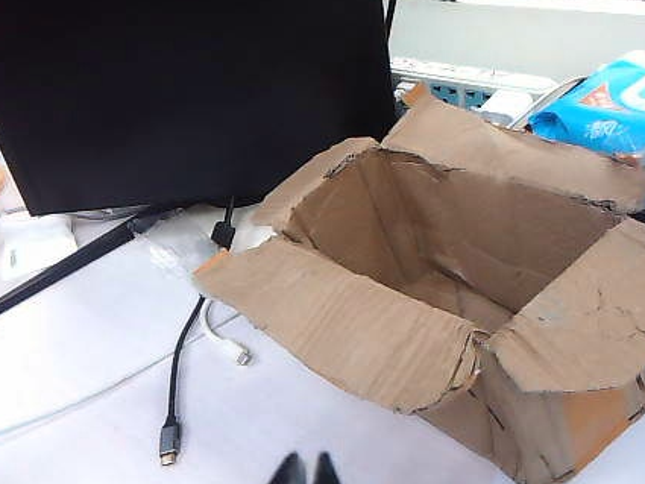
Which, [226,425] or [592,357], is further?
[226,425]

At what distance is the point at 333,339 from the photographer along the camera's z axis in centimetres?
37.0

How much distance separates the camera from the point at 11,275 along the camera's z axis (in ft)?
2.26

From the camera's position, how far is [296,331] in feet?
1.25

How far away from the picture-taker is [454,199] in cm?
45.4

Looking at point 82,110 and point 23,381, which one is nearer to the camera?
point 23,381

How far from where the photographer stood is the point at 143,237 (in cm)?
72.1

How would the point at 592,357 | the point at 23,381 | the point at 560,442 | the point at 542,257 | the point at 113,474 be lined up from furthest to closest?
the point at 23,381 → the point at 113,474 → the point at 542,257 → the point at 560,442 → the point at 592,357

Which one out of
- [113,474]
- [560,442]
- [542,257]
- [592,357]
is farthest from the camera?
[113,474]

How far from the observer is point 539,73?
2.232 feet

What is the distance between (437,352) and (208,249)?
1.283ft

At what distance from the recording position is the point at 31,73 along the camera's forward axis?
599 millimetres

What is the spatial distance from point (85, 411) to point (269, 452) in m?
0.15

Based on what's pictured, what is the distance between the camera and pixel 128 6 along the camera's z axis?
0.56 metres

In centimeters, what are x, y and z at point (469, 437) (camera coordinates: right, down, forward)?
(9.2, 12.2, 43.6)

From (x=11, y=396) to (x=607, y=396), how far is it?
426 millimetres

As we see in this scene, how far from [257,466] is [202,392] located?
8.5 cm

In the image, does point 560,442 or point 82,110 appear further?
point 82,110

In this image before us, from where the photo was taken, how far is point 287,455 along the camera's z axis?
46.3cm

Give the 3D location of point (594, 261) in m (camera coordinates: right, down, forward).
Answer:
(0.133, 0.010, 0.330)

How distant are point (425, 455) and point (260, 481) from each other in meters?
0.10

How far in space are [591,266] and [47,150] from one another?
504 millimetres

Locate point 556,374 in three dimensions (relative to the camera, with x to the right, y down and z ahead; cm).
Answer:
(10.3, 5.8, 30.3)
